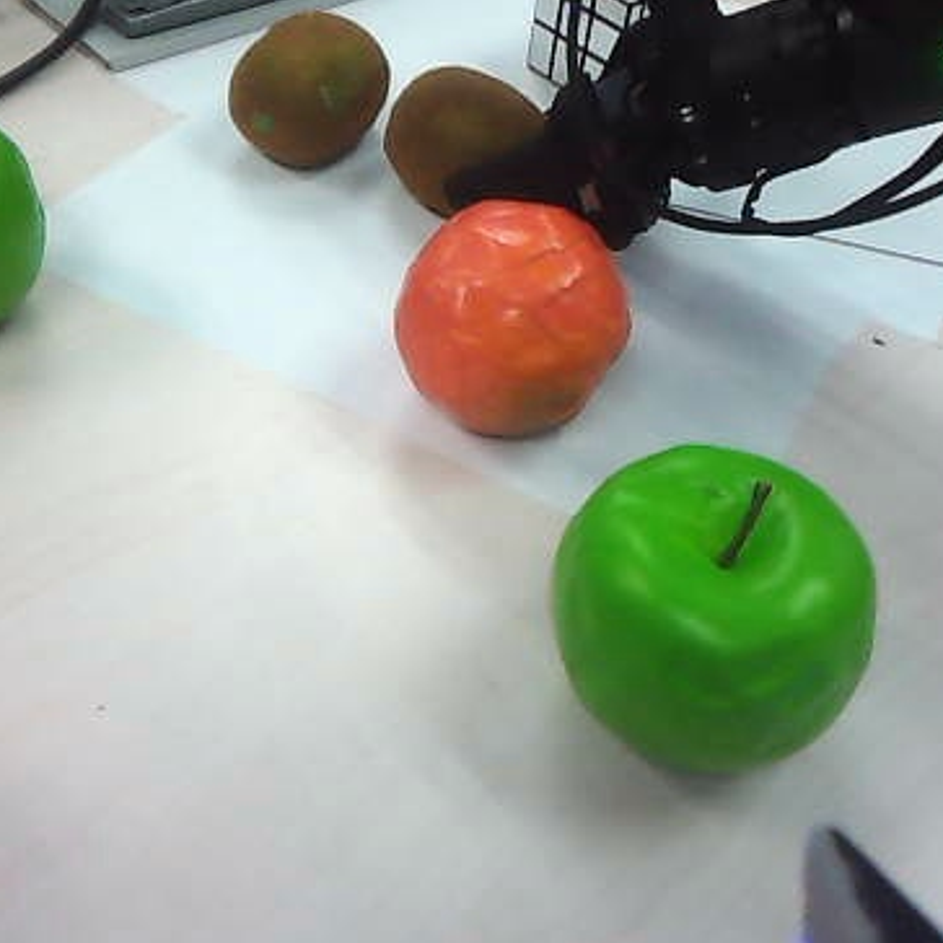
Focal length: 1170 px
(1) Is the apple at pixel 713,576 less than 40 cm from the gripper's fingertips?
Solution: yes
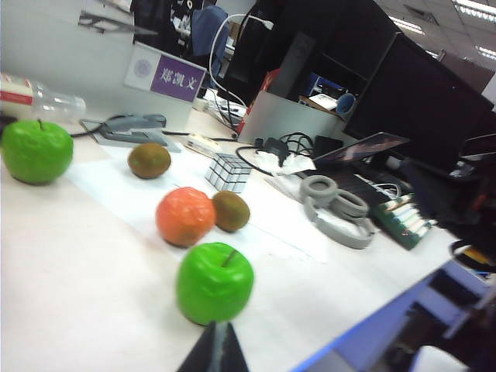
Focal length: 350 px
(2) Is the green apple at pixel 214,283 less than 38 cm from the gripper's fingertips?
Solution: yes
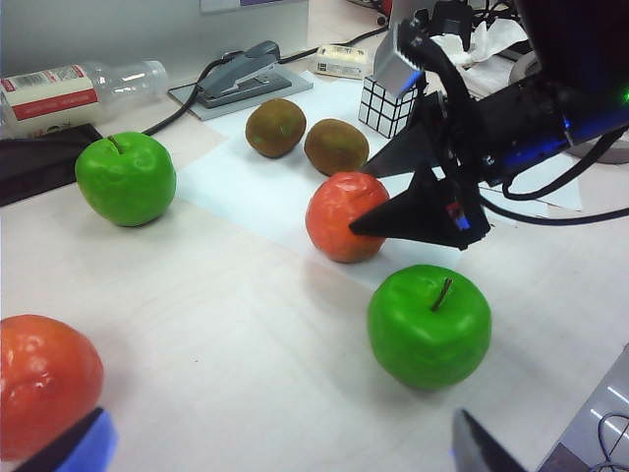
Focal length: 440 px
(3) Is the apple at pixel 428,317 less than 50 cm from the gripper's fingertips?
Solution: yes
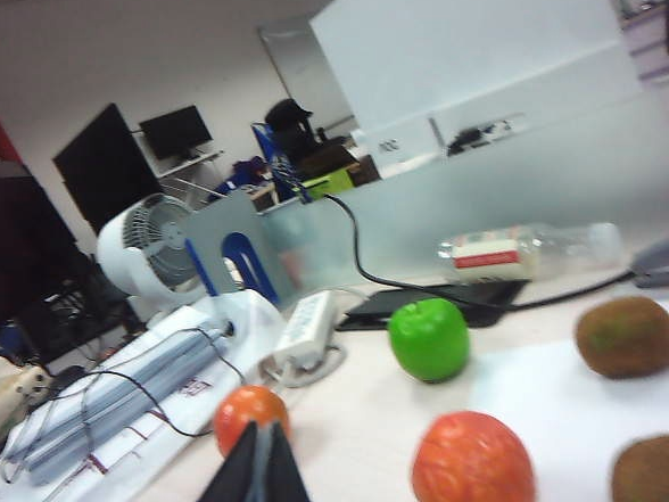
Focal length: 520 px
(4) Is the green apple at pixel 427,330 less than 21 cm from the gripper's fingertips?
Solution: no
